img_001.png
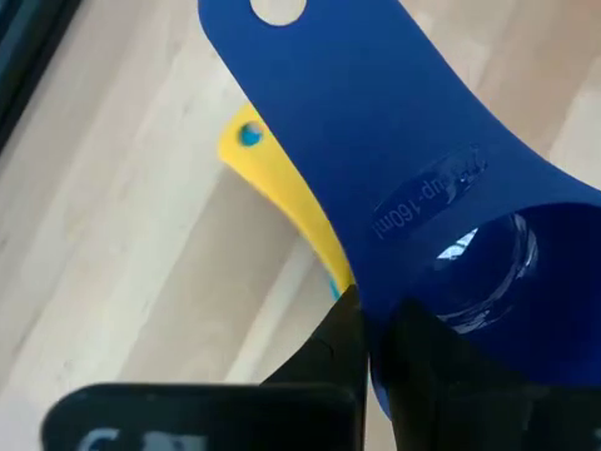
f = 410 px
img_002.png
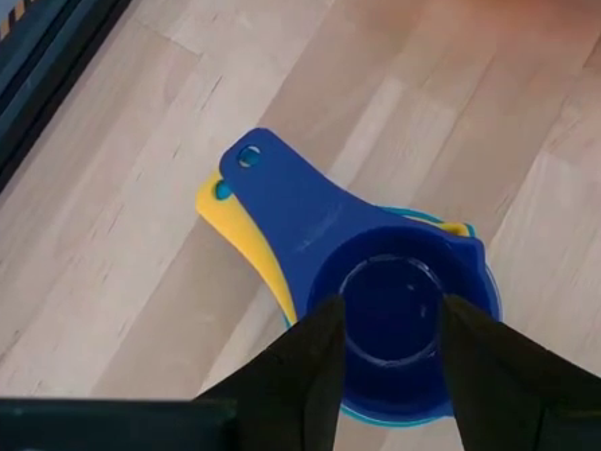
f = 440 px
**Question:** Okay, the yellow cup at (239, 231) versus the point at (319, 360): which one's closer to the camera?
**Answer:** point at (319, 360)

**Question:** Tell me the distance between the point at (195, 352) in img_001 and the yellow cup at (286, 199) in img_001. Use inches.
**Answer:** 3.9

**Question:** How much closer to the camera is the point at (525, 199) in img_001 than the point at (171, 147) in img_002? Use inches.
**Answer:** 6.1

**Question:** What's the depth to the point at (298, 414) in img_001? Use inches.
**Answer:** 1.4

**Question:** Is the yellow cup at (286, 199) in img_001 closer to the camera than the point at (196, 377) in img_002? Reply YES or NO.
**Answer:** YES

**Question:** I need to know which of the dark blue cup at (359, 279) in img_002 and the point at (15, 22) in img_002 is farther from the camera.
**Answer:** point at (15, 22) in img_002

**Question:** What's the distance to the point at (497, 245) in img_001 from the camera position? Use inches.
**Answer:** 5.0

